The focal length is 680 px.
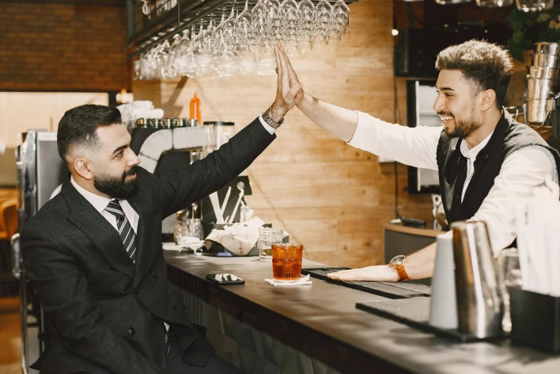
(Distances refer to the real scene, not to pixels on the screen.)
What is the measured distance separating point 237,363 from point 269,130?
3.05 ft

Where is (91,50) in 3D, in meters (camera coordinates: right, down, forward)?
(-2.34, -1.69, 8.49)

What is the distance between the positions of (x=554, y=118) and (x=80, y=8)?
6221mm

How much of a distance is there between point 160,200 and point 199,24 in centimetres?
163

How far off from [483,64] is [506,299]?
3.71 ft

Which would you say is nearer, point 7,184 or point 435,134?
point 435,134

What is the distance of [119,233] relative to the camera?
8.09 ft

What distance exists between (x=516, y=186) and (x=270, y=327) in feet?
3.17

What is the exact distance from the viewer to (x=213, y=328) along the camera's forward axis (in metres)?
2.93

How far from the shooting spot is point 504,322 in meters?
1.61

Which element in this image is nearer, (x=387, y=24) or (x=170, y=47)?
(x=170, y=47)

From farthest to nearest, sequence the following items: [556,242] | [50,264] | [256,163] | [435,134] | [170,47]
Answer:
[256,163]
[170,47]
[435,134]
[50,264]
[556,242]

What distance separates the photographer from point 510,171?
7.47ft

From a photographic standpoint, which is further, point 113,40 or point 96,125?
point 113,40

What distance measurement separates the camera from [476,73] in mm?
2473

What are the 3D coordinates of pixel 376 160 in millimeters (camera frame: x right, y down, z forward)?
(763, -210, 5426)

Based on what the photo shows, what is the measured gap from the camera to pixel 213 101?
4.86 meters

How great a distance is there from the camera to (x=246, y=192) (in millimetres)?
3803

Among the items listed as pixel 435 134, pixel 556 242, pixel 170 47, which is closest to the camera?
pixel 556 242

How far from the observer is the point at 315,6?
9.51 ft

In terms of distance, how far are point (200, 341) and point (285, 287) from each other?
0.42 m

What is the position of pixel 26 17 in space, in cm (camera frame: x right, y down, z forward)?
(-304, -204, 824)

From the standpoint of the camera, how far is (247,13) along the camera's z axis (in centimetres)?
288
